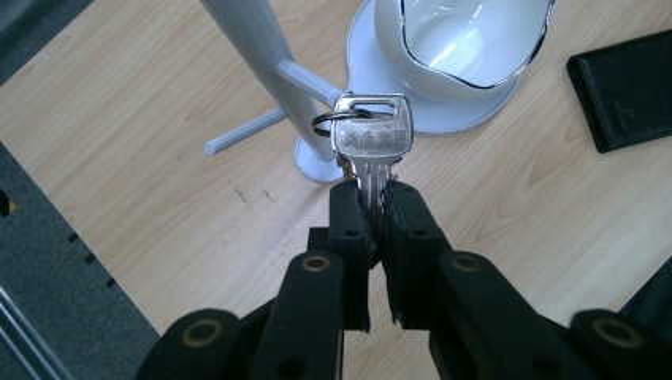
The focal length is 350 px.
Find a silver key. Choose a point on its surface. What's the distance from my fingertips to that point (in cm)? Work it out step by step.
Where the fingertips would meet: pixel (365, 212), depth: about 11.4 cm
Silver key: pixel (371, 141), depth: about 9.8 cm
Ahead = object depth - fingertip depth = 9.8 - 11.4 = -1.6 cm
Right of the fingertips: about 0.0 cm
Down from the fingertips: about -2.1 cm
Straight-line distance = sqrt(ahead^2 + right^2 + down^2) = sqrt((-1.6)^2 + 0.0^2 + (-2.1)^2) = 2.6 cm
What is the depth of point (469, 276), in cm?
6.8
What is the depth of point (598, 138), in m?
0.314
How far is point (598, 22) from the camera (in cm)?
33.3
